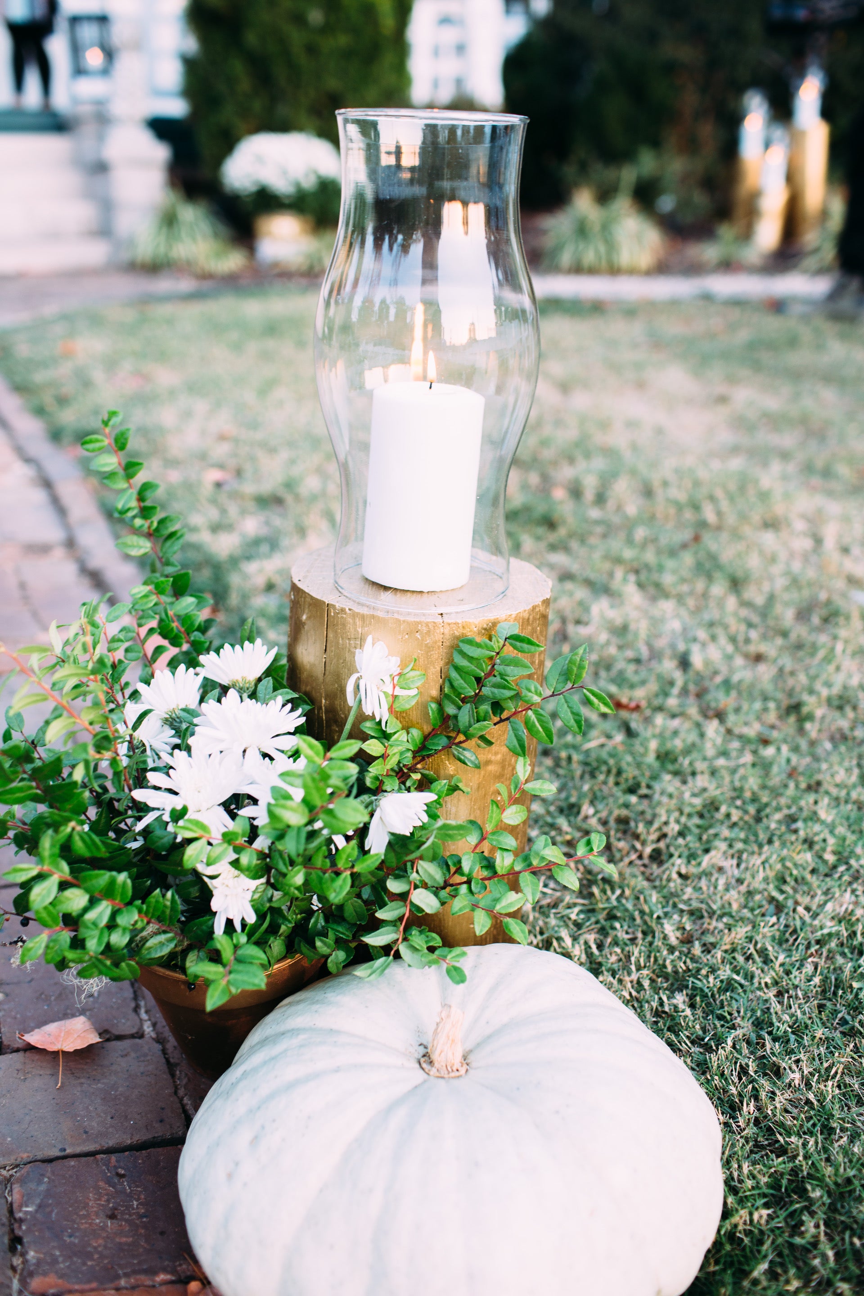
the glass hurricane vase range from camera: 1072 mm
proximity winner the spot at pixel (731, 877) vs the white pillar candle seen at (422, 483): the white pillar candle seen at (422, 483)
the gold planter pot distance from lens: 1040 mm
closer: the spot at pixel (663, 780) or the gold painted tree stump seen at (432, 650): the gold painted tree stump seen at (432, 650)
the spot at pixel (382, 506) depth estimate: 1053 mm
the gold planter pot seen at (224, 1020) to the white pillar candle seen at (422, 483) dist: 403 mm
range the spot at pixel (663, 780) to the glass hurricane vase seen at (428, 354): 519 mm
